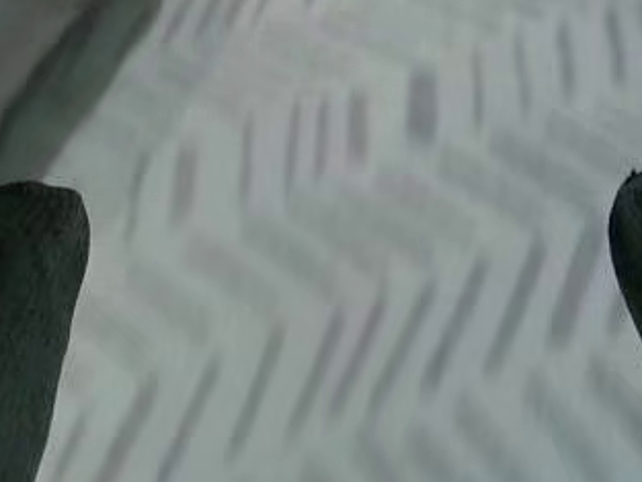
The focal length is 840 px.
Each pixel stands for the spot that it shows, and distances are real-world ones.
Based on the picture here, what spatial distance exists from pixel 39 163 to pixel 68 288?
0.618ft

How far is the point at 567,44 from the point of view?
26.9cm

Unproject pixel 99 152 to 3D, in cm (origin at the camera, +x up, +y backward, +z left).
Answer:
(3.0, -28.2, 7.6)

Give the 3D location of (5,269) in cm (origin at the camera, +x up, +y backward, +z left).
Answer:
(-0.3, -7.6, 2.9)

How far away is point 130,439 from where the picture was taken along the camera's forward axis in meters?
0.243

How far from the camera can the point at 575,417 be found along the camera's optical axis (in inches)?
8.90

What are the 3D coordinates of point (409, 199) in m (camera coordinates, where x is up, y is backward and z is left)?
(0.013, -0.257, -0.027)

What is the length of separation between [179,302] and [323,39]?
0.341 ft

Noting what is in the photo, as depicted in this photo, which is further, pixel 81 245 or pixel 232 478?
pixel 232 478

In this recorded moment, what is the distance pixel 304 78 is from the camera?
281 mm

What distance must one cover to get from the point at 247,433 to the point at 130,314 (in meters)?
0.052

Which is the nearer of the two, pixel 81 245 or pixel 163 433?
pixel 81 245

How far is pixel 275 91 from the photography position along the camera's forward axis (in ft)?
0.923

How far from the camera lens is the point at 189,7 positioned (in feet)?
0.995

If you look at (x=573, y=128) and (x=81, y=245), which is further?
(x=573, y=128)

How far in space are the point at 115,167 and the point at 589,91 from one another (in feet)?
0.515

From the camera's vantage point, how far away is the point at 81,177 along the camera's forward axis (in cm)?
28.0

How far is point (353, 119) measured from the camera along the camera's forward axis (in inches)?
10.69

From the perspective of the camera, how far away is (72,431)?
246 millimetres

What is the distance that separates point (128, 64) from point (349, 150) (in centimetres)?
9.0

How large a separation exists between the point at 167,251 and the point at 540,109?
126mm
